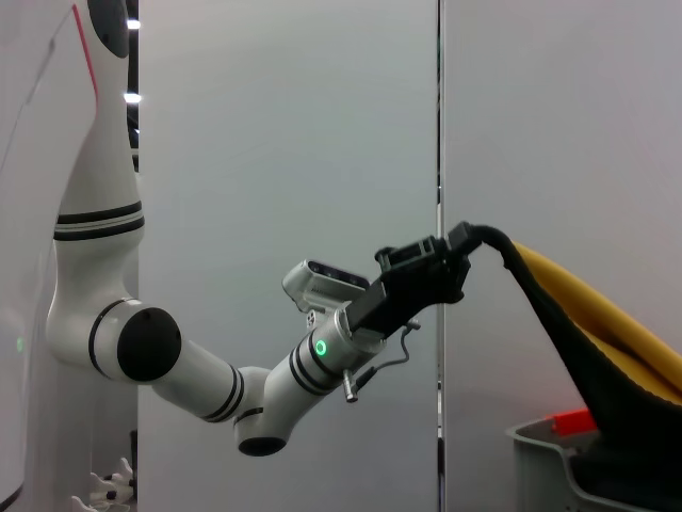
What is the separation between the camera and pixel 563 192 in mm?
782

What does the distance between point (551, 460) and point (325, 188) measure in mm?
414

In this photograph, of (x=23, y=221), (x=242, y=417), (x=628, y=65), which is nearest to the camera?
(x=23, y=221)

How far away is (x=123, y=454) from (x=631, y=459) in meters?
2.54

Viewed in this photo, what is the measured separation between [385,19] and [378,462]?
0.55 metres

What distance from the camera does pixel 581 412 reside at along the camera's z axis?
2.377 feet

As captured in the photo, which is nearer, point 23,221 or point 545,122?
point 23,221

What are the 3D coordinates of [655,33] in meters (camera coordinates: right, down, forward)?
(0.369, -0.269, 0.782)

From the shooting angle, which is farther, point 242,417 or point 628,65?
point 628,65

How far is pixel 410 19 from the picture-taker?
0.81 m

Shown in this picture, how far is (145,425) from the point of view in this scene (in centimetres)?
83.7

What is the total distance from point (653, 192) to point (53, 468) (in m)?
2.23

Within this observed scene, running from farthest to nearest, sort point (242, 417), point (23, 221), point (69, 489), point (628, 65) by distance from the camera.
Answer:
point (69, 489) → point (628, 65) → point (242, 417) → point (23, 221)

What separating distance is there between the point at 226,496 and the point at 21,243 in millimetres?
586

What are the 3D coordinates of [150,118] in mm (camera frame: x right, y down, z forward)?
(-258, -182, 850)

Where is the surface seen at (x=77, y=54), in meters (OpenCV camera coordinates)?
(-0.158, -0.119, 0.381)

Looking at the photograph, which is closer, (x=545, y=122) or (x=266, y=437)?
(x=266, y=437)

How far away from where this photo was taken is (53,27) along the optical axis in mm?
345

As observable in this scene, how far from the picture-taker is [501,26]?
2.618 ft

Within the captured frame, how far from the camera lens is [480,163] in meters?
0.79

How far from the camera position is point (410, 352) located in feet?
2.61

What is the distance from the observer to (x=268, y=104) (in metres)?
0.83

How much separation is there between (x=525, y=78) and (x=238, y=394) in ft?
1.66
